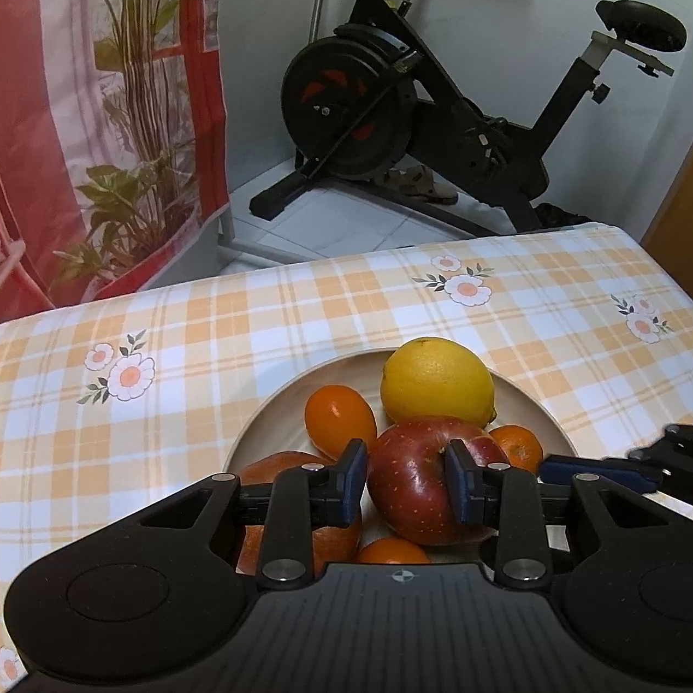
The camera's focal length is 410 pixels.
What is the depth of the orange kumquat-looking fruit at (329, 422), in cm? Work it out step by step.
Real span ≈ 3.6 cm
Endpoints: (306, 431), (370, 407)
Apparent span = √((370 - 306)² + (431 - 407)²) = 68 px
Distance from the camera = focal length × real span / apparent span = 410 × 3.6 / 68 = 21.7 cm
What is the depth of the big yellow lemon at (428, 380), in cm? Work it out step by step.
Real span ≈ 6.1 cm
Endpoints: (381, 378), (494, 385)
Apparent span = √((494 - 381)² + (385 - 378)²) = 113 px
Distance from the camera = focal length × real span / apparent span = 410 × 6.1 / 113 = 22.1 cm
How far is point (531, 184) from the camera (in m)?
0.996
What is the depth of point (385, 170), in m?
1.148
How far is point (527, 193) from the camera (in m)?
1.017
